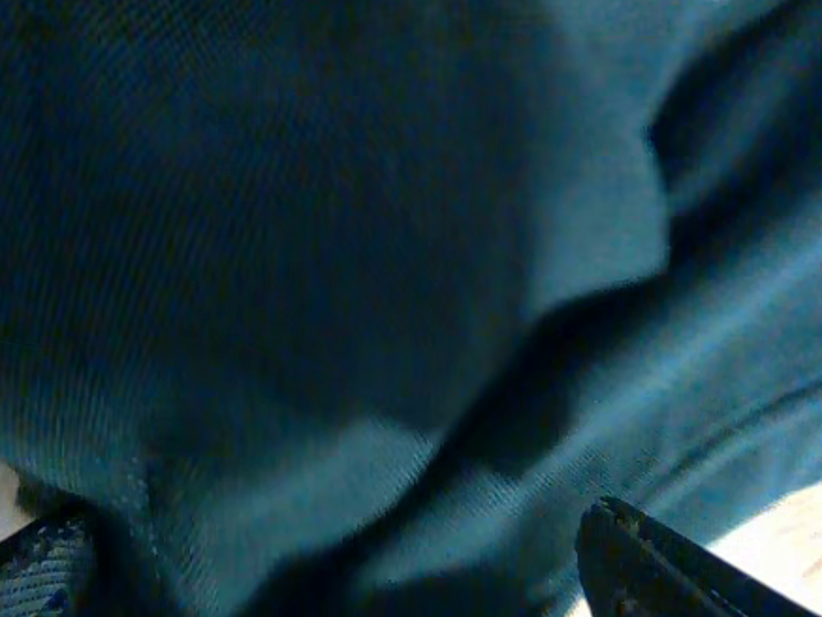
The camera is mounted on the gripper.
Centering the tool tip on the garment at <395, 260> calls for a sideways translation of 1.0 centimetres right.
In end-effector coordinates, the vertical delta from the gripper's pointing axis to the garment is 3.2 centimetres up.
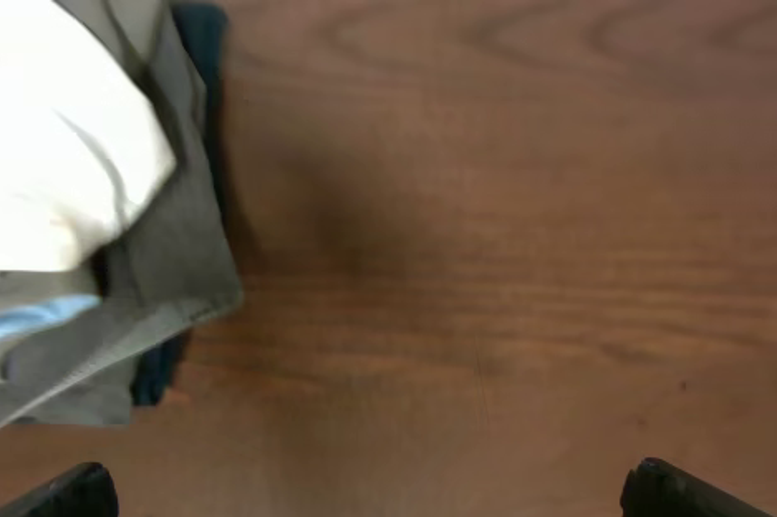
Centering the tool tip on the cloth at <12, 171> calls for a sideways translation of 14.1 centimetres left.
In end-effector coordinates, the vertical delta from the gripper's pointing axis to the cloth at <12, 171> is 2.5 centimetres up.
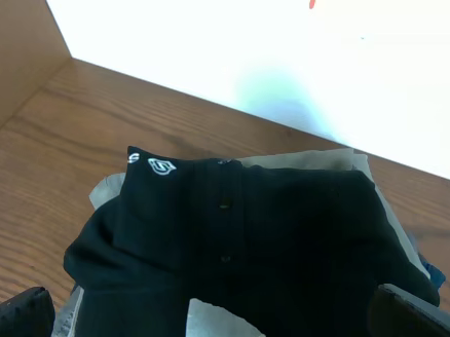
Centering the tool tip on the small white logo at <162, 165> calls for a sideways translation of 3.9 centimetres left.
